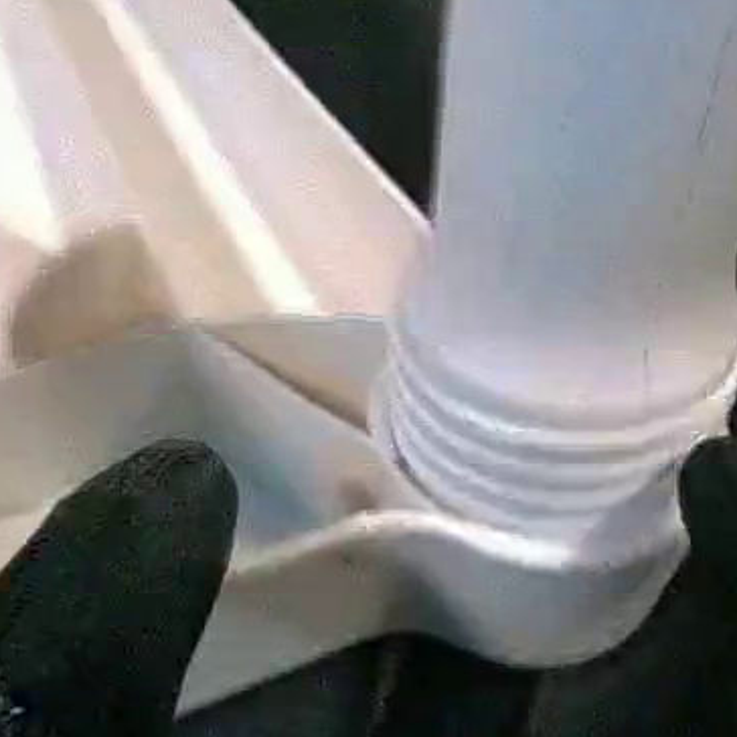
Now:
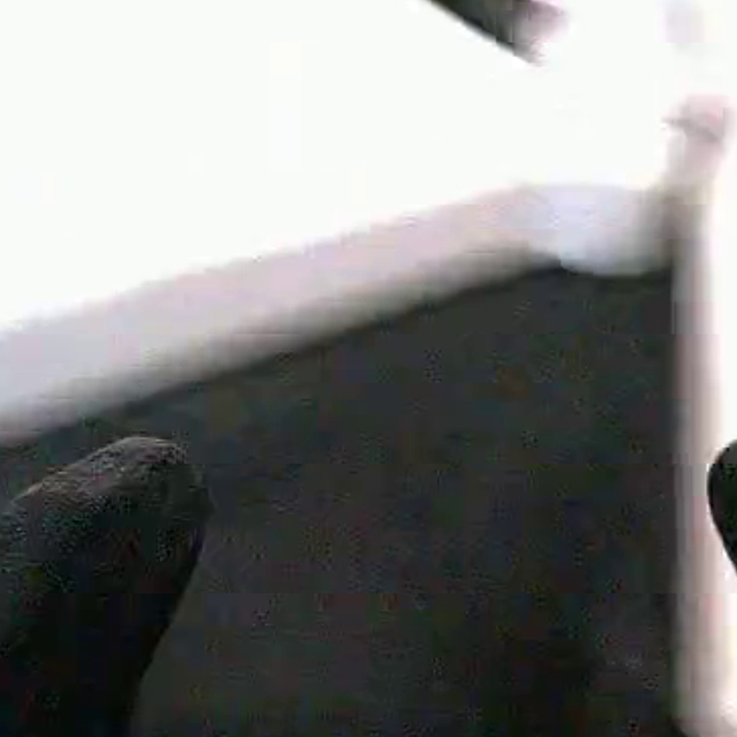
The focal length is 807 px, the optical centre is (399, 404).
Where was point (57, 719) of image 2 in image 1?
on the gripper
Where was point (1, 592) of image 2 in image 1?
on the gripper
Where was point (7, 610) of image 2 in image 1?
on the gripper
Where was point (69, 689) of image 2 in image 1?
on the gripper
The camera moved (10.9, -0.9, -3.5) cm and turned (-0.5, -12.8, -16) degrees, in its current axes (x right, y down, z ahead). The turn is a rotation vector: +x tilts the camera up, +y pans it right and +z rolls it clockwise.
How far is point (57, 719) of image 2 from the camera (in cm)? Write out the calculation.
In image 1: it moves with the camera, so can't triangulate
Estimated depth ≈ 6.9 cm
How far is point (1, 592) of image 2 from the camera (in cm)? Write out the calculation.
In image 1: it moves with the camera, so can't triangulate
Estimated depth ≈ 6.9 cm
